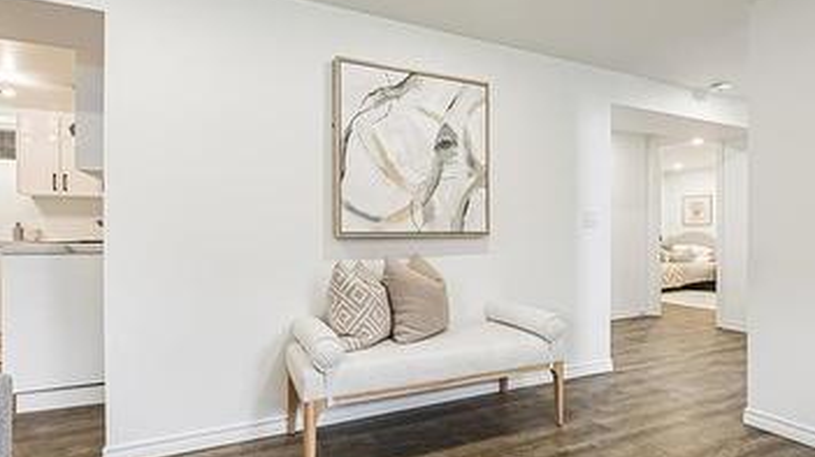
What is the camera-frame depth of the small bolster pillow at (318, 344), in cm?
198.9
